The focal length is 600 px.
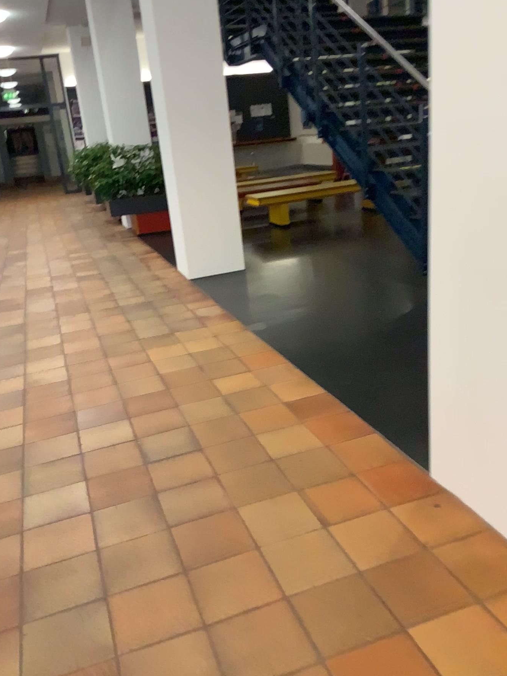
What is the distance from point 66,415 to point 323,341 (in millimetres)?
1630

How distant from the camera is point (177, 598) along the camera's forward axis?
1.86 metres

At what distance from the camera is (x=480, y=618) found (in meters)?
1.69

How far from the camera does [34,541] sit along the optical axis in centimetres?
222

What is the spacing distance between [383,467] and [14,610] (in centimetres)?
142

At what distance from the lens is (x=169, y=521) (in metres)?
2.23

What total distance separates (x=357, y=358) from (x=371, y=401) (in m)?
0.57

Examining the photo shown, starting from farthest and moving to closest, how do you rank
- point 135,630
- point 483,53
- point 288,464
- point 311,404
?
point 311,404 → point 288,464 → point 135,630 → point 483,53

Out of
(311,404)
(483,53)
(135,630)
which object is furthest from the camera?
(311,404)

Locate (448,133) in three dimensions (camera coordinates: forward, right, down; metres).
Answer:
(1.82, 0.59, -0.62)

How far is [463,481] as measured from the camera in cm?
210

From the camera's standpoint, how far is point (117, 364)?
3841 millimetres

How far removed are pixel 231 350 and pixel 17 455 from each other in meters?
1.51

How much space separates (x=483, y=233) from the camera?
5.79 ft

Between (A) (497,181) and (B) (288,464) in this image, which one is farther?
(B) (288,464)

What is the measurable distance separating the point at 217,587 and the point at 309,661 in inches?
15.6

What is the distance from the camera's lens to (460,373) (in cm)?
201

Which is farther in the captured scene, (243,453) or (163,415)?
(163,415)

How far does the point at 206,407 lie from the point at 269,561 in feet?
4.14

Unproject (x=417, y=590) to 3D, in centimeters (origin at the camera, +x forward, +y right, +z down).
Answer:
(180, 49, 75)

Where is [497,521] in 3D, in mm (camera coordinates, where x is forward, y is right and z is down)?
(1975, 795, 598)

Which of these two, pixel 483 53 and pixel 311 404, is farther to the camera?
pixel 311 404

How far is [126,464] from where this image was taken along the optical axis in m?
2.66
